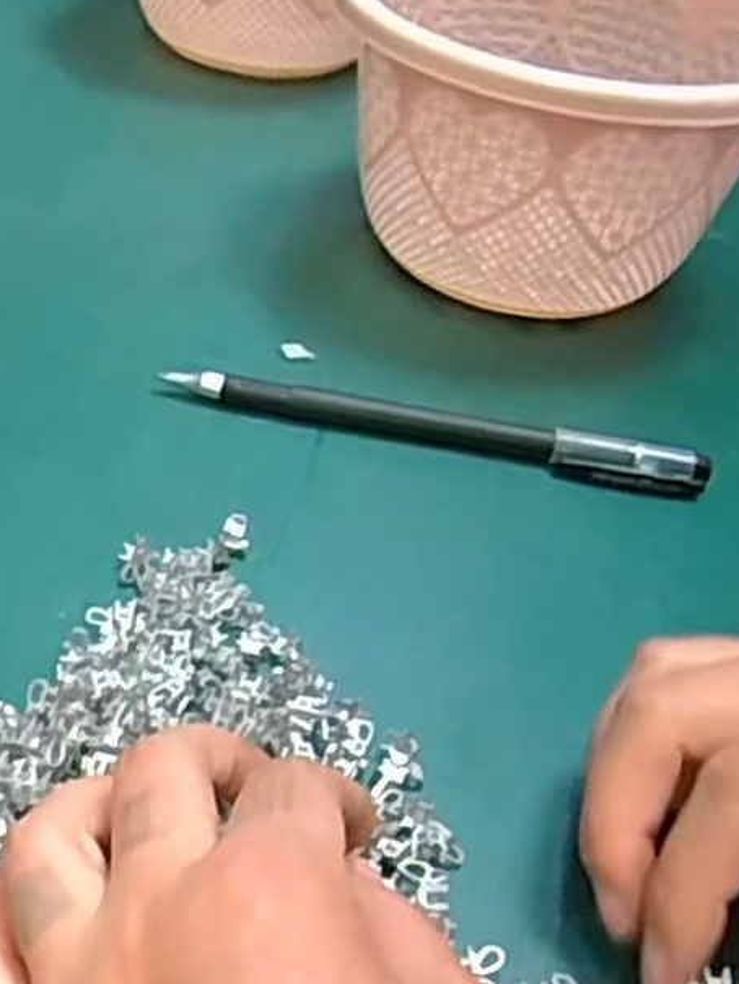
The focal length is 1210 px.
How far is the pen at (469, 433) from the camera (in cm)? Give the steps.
Opposite edges: (159, 379), (708, 481)
True size across the line of sight ≈ 15.8 cm
Size in the image = √((708 − 159)² + (481 − 379)²) = 558 px
Distance from the camera = focal length × true size ÷ size in the image = 1210 × 15.8 ÷ 558 = 34.3 cm
